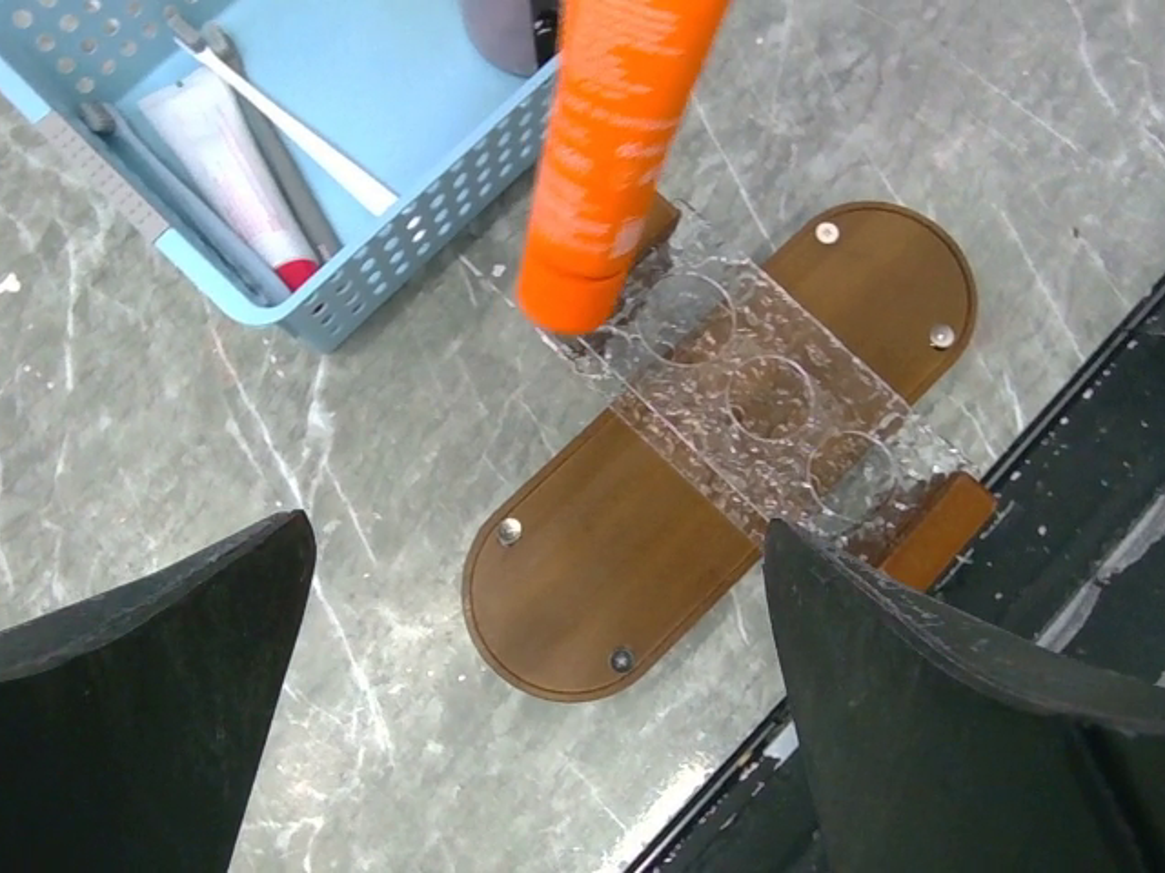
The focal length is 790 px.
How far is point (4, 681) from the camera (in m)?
0.07
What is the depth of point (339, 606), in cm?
38.6
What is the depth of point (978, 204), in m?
0.43
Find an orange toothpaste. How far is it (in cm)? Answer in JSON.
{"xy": [636, 40], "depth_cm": 15.6}
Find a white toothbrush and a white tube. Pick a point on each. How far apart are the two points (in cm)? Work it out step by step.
White toothbrush: at (346, 177), depth ≈ 41.7 cm
White tube: at (192, 110), depth ≈ 41.8 cm
Difference in the image plane ≈ 9.2 cm
Depth difference = 41.8 − 41.7 = 0.1 cm
Straight-line distance = √(difference in the image plane² + depth difference²) = √(9.2² + 0.1²) = 9.2 cm
